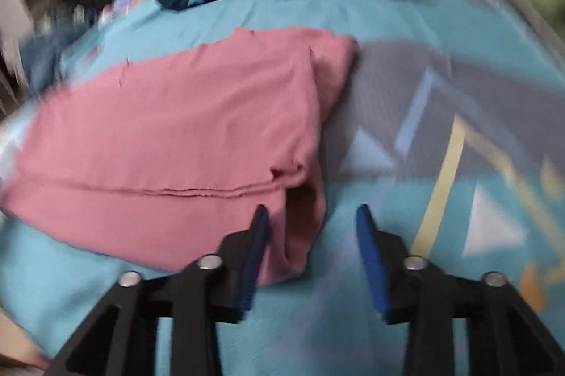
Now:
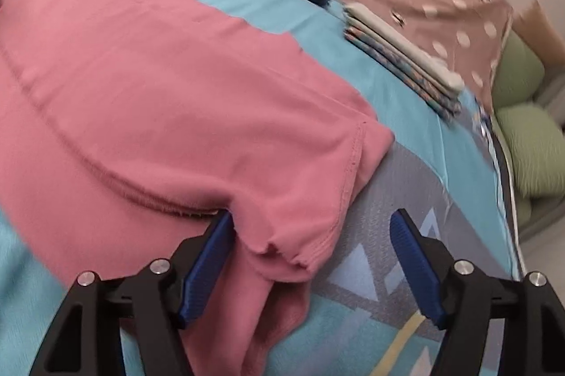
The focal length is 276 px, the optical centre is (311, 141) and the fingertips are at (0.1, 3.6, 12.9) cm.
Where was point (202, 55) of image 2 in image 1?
[181, 86]
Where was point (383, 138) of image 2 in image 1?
[341, 45]
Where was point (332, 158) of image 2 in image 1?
[293, 83]
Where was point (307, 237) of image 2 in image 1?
[293, 145]
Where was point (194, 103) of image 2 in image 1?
[189, 116]
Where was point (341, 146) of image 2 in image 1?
[296, 71]
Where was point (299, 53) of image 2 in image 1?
[253, 34]
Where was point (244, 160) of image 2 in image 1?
[232, 124]
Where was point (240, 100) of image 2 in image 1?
[217, 94]
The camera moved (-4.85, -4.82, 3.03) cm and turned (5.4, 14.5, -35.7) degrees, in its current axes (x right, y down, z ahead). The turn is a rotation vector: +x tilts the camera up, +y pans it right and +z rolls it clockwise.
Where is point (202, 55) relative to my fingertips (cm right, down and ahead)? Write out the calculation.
Match in image 1: (181, 86)
Lens distortion: large, but it mostly cancels out here
Without the rotation = (181, 86) rotated by (-5.4, -14.5, 35.7) degrees = (152, 10)
Shift in x = 152 - 202 = -50 px
Pixels from centre = 152 - 311 = -159 px
Depth = (focal length * move right - pixels from centre * move ahead) / shift = (276 * (-4.85) - (-159) * 3.03) / (-50) = (-1338.6 - (-481.77)) / (-50) = -856.83 / (-50) = 17.1 cm
Right of the camera ~ -7.5 cm
Down from the camera ~ -5.9 cm
From the fingertips = (right, down, depth) - fingertips = (-7.5, -5.9, 17.1) - (0.1, 3.6, 12.9) = (-7.6, -9.5, 4.2) cm
Is that point where the fingertips would close? no
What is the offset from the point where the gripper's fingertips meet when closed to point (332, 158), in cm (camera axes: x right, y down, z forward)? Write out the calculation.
Match in image 1: (293, 83)
Lens distortion: small
Without the rotation = (293, 83) rotated by (-5.4, -14.5, 35.7) degrees = (256, 86)
Shift in x = 256 - 332 = -76 px
Pixels from centre = 256 - 311 = -55 px
Depth = (focal length * move right - pixels from centre * move ahead) / shift = (276 * (-4.85) - (-55) * 3.03) / (-76) = (-1338.6 - (-166.65)) / (-76) = -1171.95 / (-76) = 15.4 cm
Right of the camera = (x - centre x) * depth / focal length = (332 - 311) * 15.4 / 276 = 1.2 cm
Down from the camera = (y - centre y) * depth / focal length = (158 - 141) * 15.4 / 276 = 0.9 cm
From the fingertips = (right, down, depth) - fingertips = (1.2, 0.9, 15.4) - (0.1, 3.6, 12.9) = (1.1, -2.7, 2.5) cm
Is that point where the fingertips would close? no
